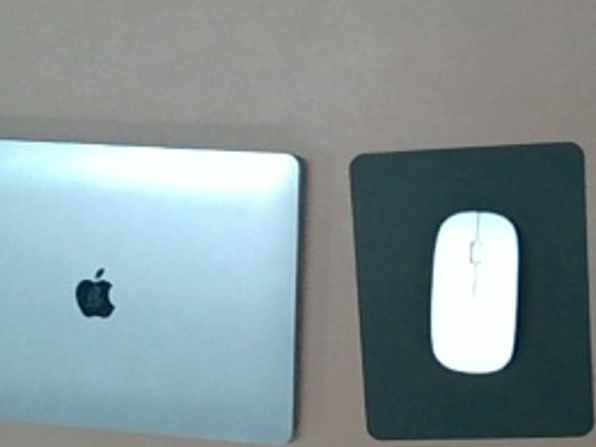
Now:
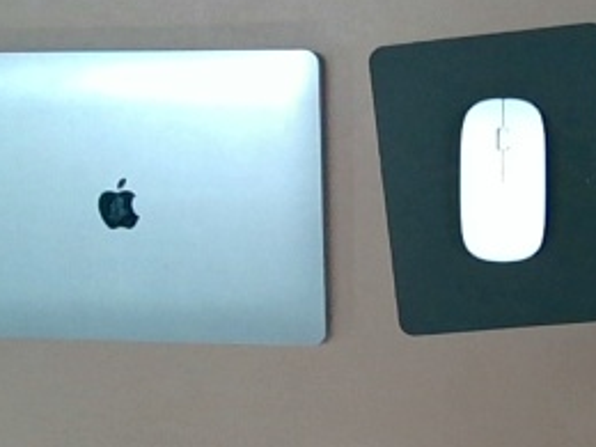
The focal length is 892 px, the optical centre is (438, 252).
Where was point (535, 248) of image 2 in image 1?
[504, 362]
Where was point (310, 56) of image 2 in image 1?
[291, 160]
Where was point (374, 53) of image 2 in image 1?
[355, 160]
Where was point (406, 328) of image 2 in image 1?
[374, 433]
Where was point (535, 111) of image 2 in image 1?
[510, 226]
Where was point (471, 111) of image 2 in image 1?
[446, 222]
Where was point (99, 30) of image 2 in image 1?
[89, 123]
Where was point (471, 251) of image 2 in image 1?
[440, 360]
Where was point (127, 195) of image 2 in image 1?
[104, 285]
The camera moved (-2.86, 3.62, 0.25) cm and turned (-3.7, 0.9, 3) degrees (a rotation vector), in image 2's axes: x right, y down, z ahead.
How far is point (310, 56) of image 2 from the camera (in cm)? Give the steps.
In image 1: (291, 160)
Lens distortion: small
With the camera's turn undone = (291, 160) rotated by (3.7, -0.9, -3) degrees = (269, 109)
Shift in y = 109 − 56 = 53 px
Pixels from centre = 109 − 252 = -143 px
Depth = (focal length × move down − pixels from centre × move ahead) ÷ shift = (892 × 3.62 − (-143) × 0.25) ÷ 53 = (3229.04 − (-35.75)) ÷ 53 = 3264.79 ÷ 53 = 61.6 cm
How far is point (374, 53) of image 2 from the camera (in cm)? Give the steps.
In image 1: (355, 160)
Lens distortion: small
With the camera's turn undone = (355, 160) rotated by (3.7, -0.9, -3) degrees = (334, 106)
Shift in y = 106 − 53 = 53 px
Pixels from centre = 106 − 252 = -146 px
Depth = (focal length × move down − pixels from centre × move ahead) ÷ shift = (892 × 3.62 − (-146) × 0.25) ÷ 53 = (3229.04 − (-36.5)) ÷ 53 = 3265.54 ÷ 53 = 61.6 cm
